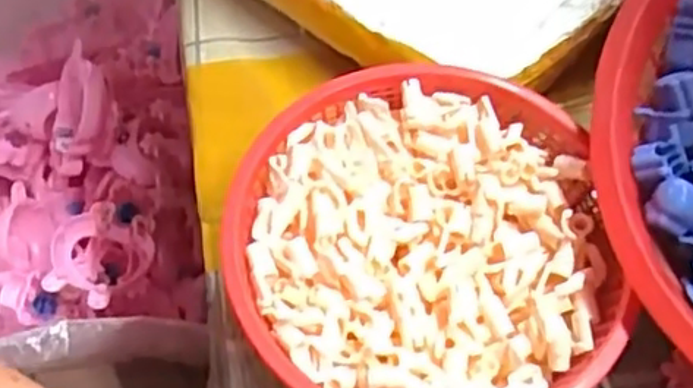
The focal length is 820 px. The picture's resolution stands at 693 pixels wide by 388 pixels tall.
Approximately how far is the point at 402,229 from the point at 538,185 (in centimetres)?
5.3

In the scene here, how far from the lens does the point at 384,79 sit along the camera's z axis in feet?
1.01

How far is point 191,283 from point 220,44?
0.22 meters

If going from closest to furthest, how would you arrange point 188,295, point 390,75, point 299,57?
point 390,75 < point 299,57 < point 188,295

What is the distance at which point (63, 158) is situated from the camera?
0.58 metres

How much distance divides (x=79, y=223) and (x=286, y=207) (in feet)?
0.89

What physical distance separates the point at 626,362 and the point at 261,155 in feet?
0.50

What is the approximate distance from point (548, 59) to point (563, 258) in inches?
3.25

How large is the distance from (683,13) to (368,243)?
0.458ft

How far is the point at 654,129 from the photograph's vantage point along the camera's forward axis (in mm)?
287

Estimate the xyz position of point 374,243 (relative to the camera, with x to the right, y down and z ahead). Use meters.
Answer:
(0.010, 0.017, 0.285)

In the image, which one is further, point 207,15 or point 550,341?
point 207,15

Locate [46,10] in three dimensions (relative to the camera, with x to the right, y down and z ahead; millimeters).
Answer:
(-259, -158, 710)

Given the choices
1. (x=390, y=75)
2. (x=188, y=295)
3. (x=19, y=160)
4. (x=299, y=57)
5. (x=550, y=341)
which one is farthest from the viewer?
(x=19, y=160)

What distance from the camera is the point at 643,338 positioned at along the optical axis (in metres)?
0.30

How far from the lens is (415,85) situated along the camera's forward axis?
1.011ft

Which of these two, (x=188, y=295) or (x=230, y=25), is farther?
(x=188, y=295)

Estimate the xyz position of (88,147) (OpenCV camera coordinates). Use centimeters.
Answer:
(-18.0, -3.3, 57.4)

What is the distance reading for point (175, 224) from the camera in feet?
1.81

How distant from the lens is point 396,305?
280 millimetres

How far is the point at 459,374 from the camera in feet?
0.89

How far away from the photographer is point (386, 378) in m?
0.27

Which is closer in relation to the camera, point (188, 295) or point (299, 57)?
point (299, 57)
